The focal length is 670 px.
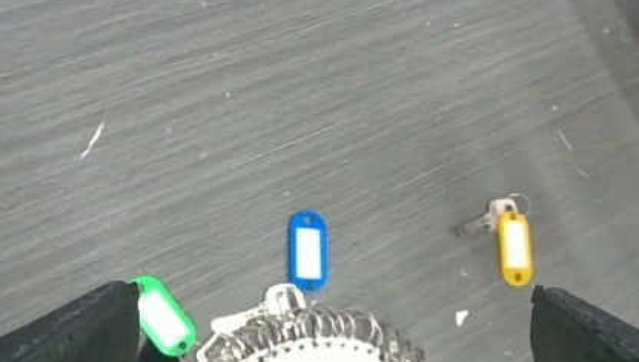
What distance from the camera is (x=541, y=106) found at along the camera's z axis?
0.469m

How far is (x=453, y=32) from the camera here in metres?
0.468

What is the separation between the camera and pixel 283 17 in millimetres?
438

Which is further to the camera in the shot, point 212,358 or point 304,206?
point 304,206

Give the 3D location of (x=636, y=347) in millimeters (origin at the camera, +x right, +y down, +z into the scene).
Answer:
(48, 25, 97)

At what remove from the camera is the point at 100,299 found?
0.128 meters

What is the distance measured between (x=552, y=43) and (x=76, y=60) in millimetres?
328

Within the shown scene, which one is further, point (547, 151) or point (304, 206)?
point (547, 151)

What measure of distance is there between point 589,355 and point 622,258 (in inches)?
14.82

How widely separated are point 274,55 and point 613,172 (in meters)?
0.253

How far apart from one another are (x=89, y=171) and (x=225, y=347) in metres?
0.124

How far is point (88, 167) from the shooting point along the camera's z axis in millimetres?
376

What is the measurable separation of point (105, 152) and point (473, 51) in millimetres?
257

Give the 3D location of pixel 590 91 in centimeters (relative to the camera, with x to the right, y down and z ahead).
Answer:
(20.0, -6.6, 48.4)

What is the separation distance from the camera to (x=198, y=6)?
425mm

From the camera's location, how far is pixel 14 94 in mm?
379

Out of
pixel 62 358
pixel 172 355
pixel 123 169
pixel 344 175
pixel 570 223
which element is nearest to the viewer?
pixel 62 358

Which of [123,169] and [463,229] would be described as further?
[463,229]

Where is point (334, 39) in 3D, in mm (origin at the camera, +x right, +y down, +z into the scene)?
(10, -93, 442)

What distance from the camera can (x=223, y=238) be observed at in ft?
1.256

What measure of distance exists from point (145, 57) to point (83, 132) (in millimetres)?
60

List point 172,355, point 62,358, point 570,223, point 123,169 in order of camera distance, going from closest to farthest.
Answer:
point 62,358 < point 172,355 < point 123,169 < point 570,223

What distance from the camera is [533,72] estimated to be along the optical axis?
1.563 feet
